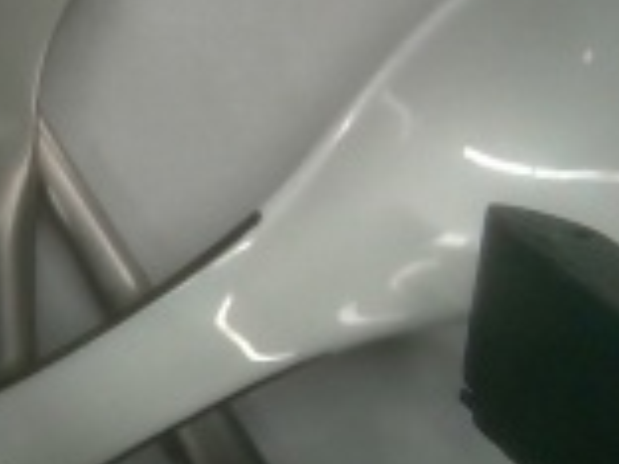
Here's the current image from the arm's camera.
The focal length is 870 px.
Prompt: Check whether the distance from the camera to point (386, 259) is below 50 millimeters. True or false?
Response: false

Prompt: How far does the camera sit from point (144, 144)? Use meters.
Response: approx. 0.110 meters

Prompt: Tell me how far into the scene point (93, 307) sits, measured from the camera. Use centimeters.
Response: approx. 10.8 centimeters

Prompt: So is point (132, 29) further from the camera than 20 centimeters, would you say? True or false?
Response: false

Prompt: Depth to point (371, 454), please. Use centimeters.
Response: approx. 12.0 centimeters

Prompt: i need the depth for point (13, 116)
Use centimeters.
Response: approx. 9.8 centimeters

